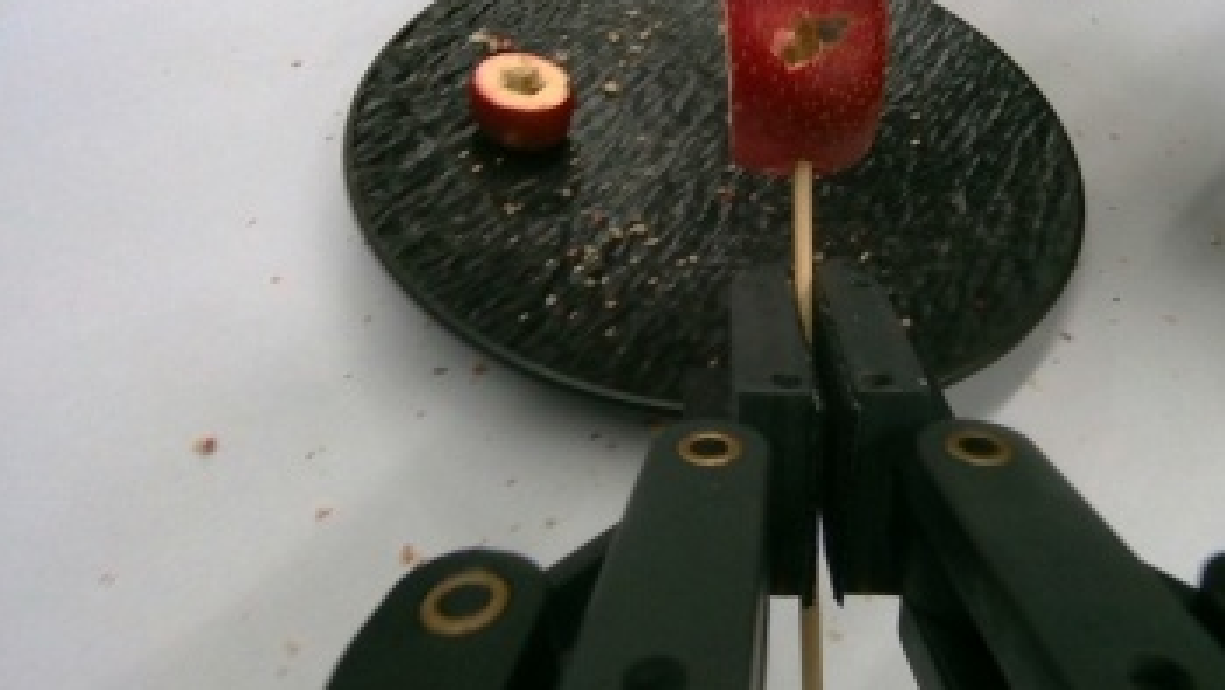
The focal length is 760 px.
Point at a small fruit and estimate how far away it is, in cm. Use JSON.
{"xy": [523, 99], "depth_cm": 20.7}
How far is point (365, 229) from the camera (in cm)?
17.8
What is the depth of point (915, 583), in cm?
7.5
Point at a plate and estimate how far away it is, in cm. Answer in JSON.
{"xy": [960, 236], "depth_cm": 21.0}
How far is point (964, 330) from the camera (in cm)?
18.1
